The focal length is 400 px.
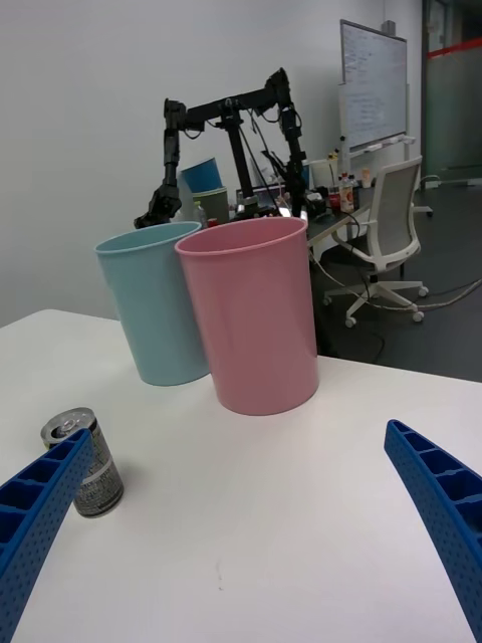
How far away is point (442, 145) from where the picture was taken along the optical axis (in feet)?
20.686

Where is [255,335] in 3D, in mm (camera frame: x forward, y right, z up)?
(460, 22, -12)

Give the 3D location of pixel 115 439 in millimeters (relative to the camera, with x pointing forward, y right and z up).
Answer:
(520, -160, -152)

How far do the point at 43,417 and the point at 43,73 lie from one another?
1560 millimetres

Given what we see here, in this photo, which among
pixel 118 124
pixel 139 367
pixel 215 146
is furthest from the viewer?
pixel 215 146

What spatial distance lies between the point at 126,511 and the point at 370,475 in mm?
253

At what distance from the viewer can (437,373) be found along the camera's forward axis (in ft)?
6.359

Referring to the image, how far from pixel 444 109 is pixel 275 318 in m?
7.314

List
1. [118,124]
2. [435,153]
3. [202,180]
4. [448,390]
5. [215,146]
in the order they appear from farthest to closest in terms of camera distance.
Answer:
[435,153], [215,146], [202,180], [118,124], [448,390]

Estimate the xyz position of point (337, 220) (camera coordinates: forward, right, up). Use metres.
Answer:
(2.013, 0.516, 0.531)

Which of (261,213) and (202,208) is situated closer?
(261,213)

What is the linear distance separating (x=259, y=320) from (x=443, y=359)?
6.263 ft

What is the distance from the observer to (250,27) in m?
2.537

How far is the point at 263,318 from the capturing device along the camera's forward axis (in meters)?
0.452

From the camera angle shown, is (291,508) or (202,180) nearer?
(291,508)

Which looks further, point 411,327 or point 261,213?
point 411,327

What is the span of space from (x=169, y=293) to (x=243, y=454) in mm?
242

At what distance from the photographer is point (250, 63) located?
8.436 ft

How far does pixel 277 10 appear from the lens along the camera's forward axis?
2.763 metres

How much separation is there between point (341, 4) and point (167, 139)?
366.0 cm

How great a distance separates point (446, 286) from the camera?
112.15 inches

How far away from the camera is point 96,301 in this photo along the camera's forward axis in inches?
72.63

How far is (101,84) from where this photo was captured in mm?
1752
